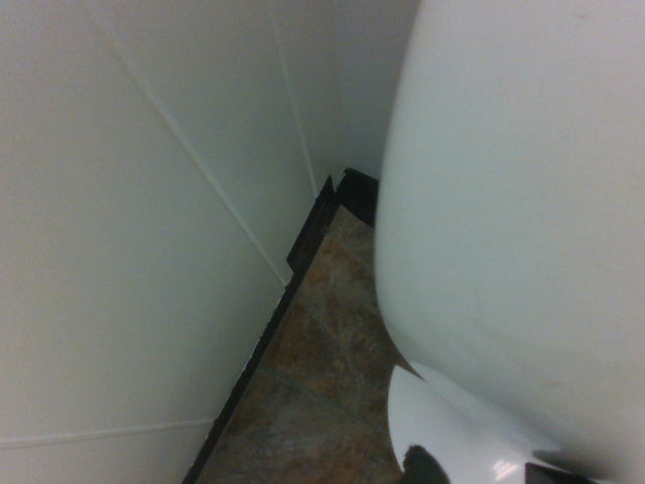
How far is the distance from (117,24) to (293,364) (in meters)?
0.654

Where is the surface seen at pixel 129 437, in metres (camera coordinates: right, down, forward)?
(-0.151, 0.156, 0.478)

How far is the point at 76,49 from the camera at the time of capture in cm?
23.7

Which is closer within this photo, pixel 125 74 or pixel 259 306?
pixel 125 74

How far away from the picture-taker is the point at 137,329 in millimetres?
401

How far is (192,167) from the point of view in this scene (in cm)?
37.3

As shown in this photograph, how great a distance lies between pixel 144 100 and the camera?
294mm

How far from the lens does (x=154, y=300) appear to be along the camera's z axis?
0.407 m

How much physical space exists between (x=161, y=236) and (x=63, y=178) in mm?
115

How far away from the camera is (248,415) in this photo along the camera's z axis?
2.729 ft

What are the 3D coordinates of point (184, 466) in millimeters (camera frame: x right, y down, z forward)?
(-155, 256, 686)

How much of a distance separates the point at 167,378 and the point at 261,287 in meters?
0.176

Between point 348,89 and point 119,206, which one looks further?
point 348,89

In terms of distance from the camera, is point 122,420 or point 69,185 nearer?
point 69,185

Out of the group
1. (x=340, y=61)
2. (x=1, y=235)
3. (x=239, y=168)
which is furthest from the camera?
(x=340, y=61)

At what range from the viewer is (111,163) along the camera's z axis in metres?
0.291

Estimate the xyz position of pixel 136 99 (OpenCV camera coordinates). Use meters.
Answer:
(-0.087, -0.064, 0.287)

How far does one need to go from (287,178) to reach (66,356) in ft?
0.932

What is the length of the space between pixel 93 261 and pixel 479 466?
0.221 m

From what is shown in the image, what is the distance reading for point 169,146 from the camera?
33.5cm

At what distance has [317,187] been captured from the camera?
686 mm

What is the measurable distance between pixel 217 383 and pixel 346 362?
0.239m

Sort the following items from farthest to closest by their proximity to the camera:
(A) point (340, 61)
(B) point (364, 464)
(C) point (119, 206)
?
(B) point (364, 464) → (A) point (340, 61) → (C) point (119, 206)
